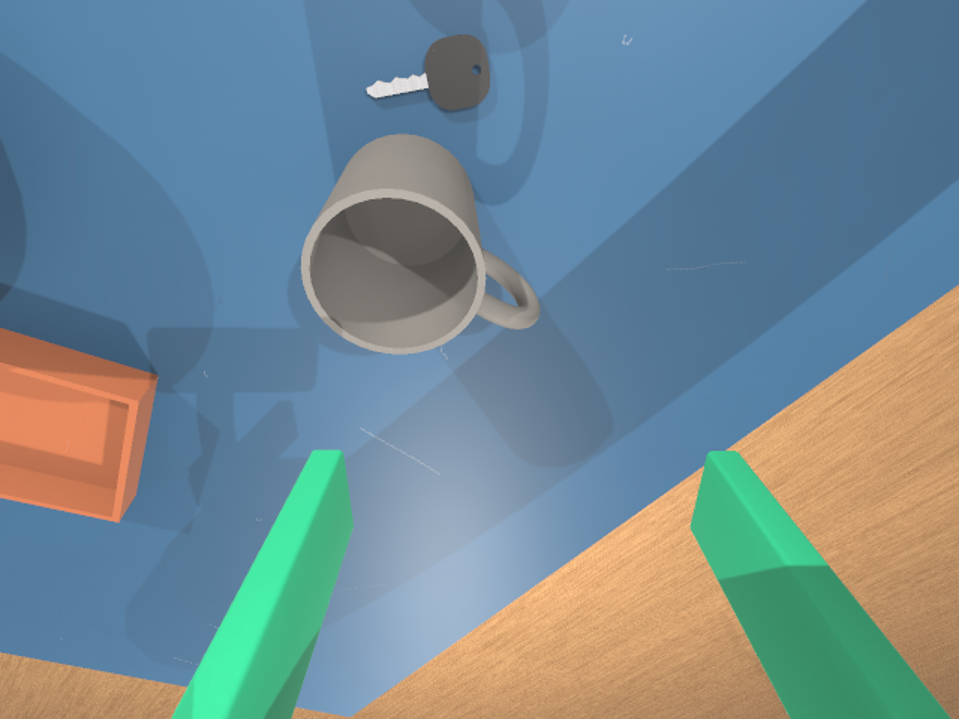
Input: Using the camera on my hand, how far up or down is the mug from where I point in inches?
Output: A correction of 0.8 inches up.
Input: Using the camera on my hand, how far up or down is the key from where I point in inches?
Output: A correction of 3.9 inches up.
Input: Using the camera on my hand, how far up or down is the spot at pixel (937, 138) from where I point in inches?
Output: A correction of 2.9 inches up.
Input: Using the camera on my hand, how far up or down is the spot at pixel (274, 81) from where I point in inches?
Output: A correction of 3.8 inches up.
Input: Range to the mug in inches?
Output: Approximately 10.0 inches.
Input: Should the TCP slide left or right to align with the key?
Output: Left.
